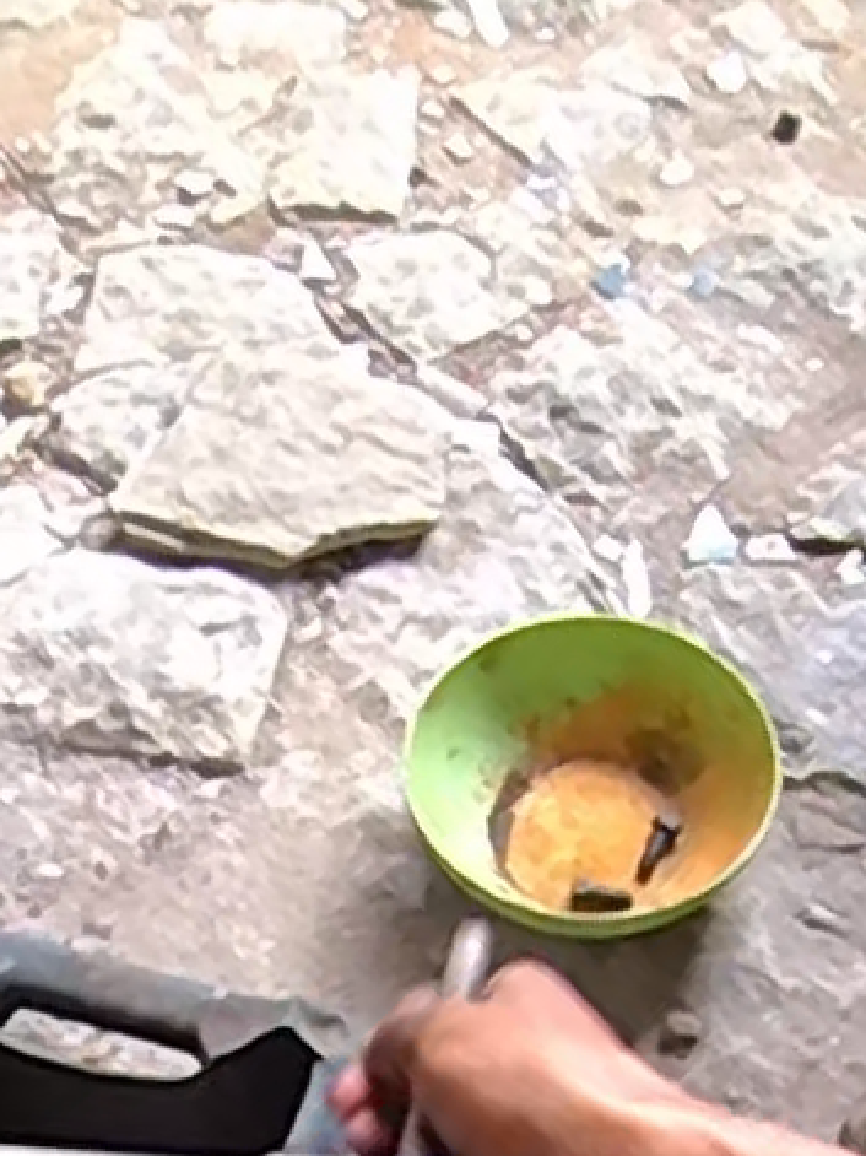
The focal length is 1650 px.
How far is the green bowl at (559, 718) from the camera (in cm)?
89.4
